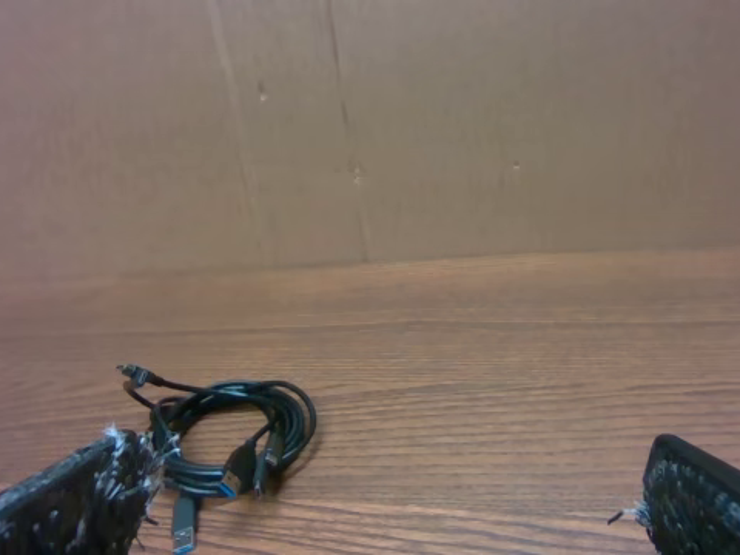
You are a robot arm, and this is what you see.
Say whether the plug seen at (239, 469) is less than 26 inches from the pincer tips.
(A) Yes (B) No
A
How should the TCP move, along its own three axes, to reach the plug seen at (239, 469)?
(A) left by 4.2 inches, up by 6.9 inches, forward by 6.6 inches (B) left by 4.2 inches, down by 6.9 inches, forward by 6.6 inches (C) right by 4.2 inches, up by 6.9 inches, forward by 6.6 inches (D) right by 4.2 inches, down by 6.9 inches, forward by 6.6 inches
B
